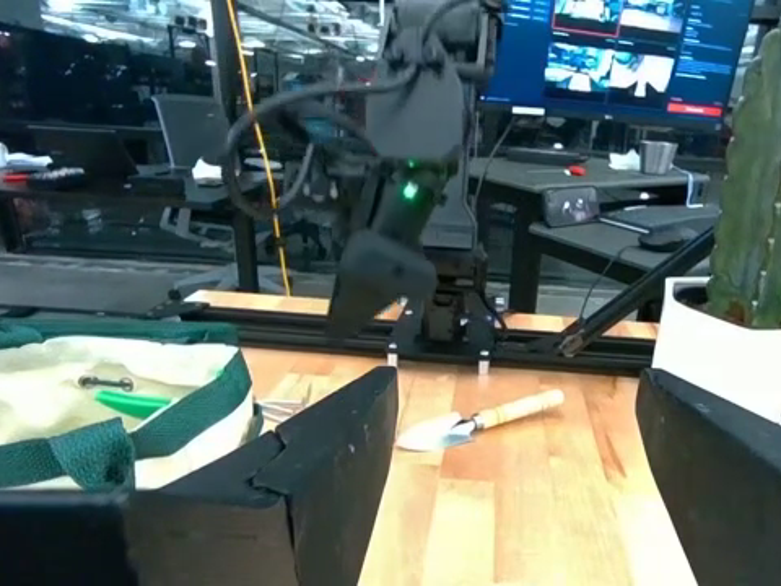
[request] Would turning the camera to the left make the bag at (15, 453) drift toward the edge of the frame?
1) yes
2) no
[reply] 2
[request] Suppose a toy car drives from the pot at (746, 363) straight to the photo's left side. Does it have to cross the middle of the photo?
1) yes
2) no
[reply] 1
